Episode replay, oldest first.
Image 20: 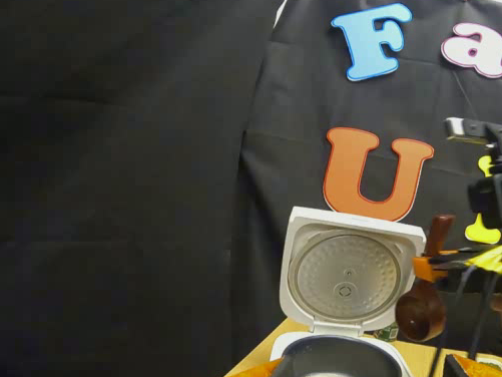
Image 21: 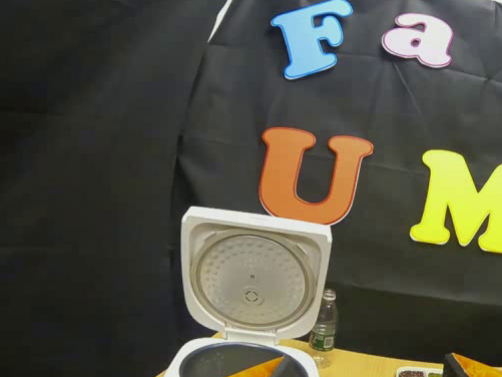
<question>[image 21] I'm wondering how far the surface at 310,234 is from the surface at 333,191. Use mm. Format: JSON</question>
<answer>{"value_mm": 412}</answer>
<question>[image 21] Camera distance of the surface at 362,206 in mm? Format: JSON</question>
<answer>{"value_mm": 792}</answer>
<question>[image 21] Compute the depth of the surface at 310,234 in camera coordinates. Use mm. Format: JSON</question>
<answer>{"value_mm": 437}</answer>
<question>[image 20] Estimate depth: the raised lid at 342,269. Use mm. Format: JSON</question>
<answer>{"value_mm": 476}</answer>
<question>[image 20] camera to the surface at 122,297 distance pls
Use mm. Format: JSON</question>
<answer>{"value_mm": 741}</answer>
